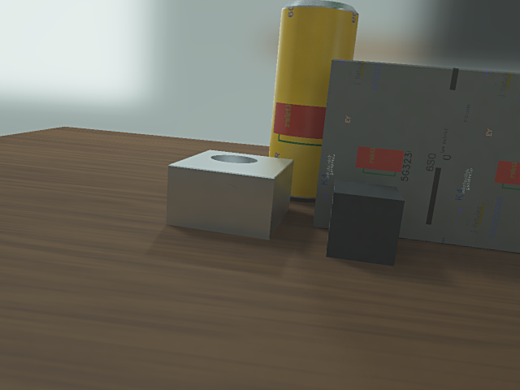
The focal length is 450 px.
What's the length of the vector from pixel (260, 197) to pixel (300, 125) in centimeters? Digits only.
9
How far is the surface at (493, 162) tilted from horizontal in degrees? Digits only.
90
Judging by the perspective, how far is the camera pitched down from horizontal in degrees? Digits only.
13
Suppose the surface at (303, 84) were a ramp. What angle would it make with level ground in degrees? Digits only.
90
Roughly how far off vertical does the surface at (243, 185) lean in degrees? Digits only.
0
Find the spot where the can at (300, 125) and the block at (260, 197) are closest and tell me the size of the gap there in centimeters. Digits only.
2
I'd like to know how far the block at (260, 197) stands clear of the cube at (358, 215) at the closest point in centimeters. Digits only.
3
